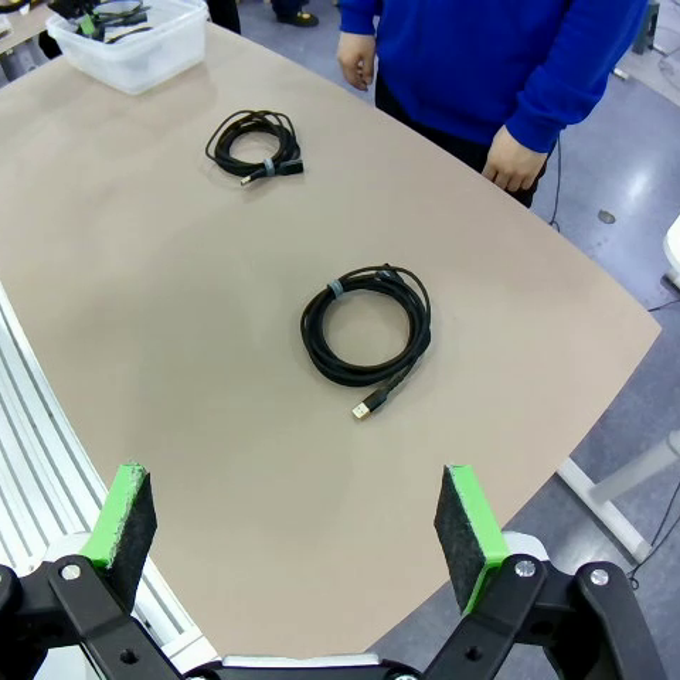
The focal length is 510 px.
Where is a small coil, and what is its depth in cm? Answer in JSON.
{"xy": [272, 166], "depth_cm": 64.6}
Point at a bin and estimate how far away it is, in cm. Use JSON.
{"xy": [155, 54], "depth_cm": 74.6}
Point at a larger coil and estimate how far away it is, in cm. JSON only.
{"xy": [310, 330], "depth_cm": 51.2}
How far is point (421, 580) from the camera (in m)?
0.399
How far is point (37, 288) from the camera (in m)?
0.597
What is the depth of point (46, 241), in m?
0.638
